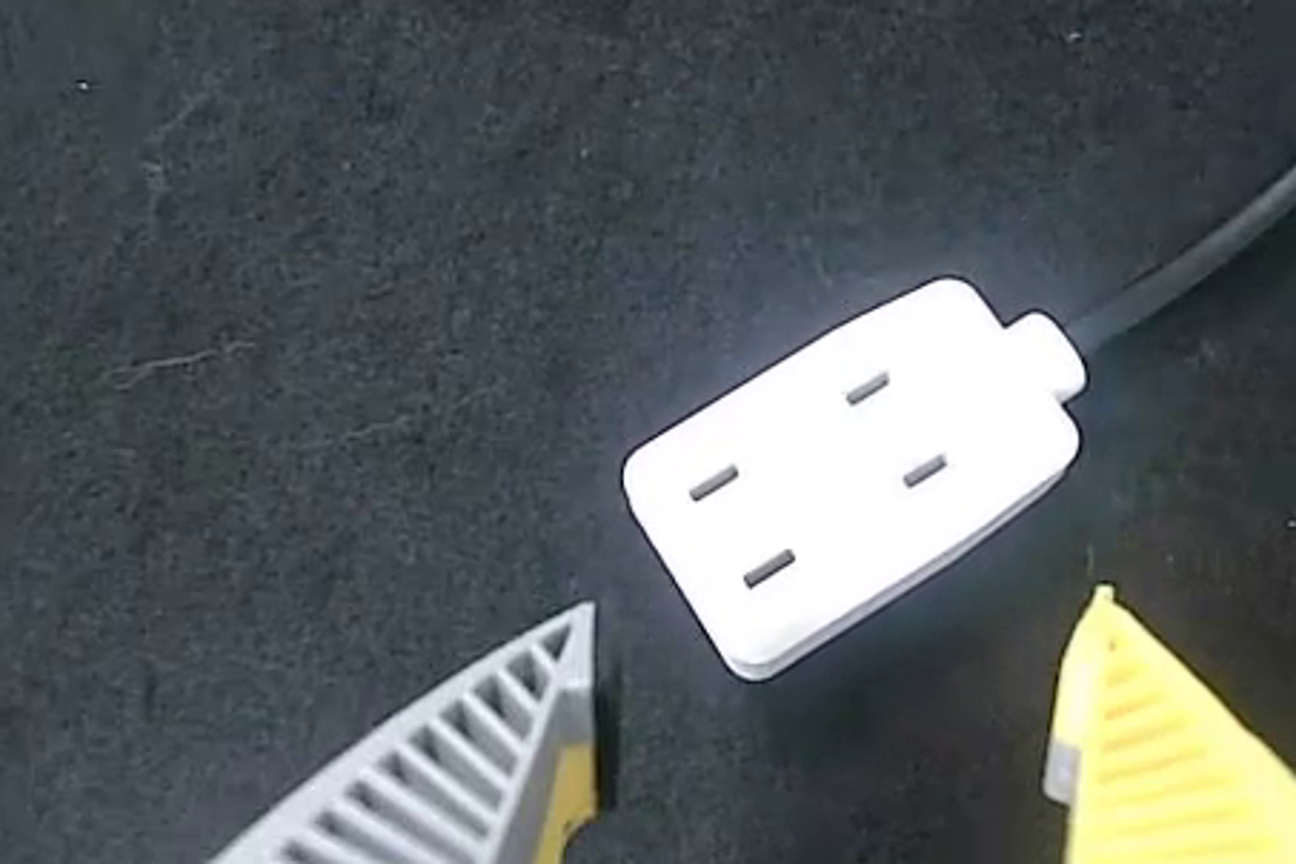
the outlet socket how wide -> Looks like 30 millimeters.
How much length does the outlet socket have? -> Best guess, 55 millimeters.
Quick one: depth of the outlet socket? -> It's roughly 151 millimeters from the lens.
